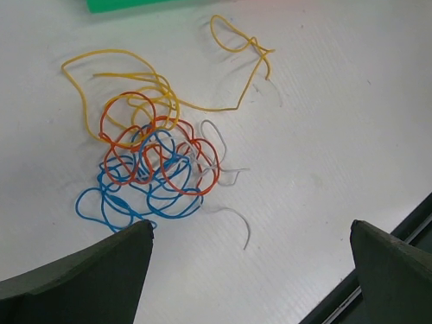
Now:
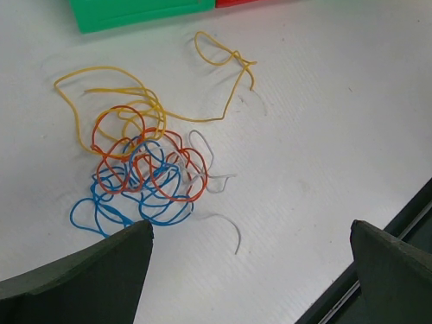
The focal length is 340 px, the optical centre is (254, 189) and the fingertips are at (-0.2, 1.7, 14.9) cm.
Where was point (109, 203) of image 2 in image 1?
[116, 193]
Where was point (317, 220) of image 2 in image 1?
[329, 217]
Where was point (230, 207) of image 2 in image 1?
[240, 202]
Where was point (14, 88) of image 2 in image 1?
[19, 69]
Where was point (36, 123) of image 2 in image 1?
[42, 108]
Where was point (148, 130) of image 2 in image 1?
[158, 118]
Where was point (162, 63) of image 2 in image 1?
[175, 48]
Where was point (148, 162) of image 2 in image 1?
[158, 152]
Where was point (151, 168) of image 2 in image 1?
[162, 158]
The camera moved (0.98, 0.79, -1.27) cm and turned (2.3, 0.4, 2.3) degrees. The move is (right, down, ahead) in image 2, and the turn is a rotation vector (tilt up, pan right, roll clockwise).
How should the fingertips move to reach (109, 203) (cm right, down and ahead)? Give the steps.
Match in image 1: (116, 193)
Lens distortion: small
Without the rotation = (116, 193) rotated by (-2.3, -0.4, -2.3) degrees = (114, 212)
Shift in y = 212 − 203 = 9 px, too small to triangulate
Depth ≈ 30.2 cm
Right of the camera = (x − centre x) × depth ÷ focal length = (109 − 254) × 30.2 ÷ 340 = -12.9 cm
Down from the camera = (y − centre y) × depth ÷ focal length = (203 − 189) × 30.2 ÷ 340 = 1.2 cm
From the fingertips = (right, down, depth) − fingertips = (-12.9, 1.2, 30.2) − (-0.2, 1.7, 14.9) = (-12.7, -0.5, 15.3) cm
Between the fingers? no
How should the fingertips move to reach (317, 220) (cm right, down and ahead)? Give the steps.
Match in image 1: (329, 217)
Lens distortion: small, but the shift is too small to rely on once the turn is undone
Depth ≈ 39.1 cm
Right of the camera = (x − centre x) × depth ÷ focal length = (317 − 254) × 39.1 ÷ 340 = 7.2 cm
Down from the camera = (y − centre y) × depth ÷ focal length = (220 − 189) × 39.1 ÷ 340 = 3.6 cm
From the fingertips = (right, down, depth) − fingertips = (7.2, 3.6, 39.1) − (-0.2, 1.7, 14.9) = (7.4, 1.9, 24.2) cm
Between the fingers? no
